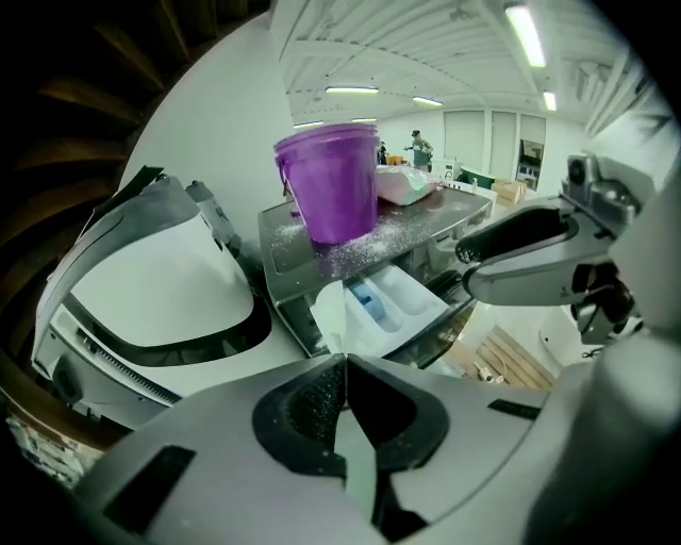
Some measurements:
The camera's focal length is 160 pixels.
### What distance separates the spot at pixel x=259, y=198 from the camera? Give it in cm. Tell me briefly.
128.3cm.

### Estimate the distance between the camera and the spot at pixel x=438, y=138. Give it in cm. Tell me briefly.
349.4cm.

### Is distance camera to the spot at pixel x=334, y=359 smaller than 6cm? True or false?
false

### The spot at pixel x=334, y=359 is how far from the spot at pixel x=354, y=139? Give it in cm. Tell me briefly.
About 23.0cm.

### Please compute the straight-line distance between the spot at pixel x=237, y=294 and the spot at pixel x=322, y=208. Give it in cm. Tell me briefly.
Just about 33.1cm.

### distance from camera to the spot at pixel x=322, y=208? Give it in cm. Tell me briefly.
Estimated at 22.7cm.

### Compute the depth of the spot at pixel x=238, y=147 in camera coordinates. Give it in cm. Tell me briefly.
Somewhere near 95.7cm.

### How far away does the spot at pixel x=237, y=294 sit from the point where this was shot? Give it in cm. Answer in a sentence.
It's roughly 38.4cm from the lens.

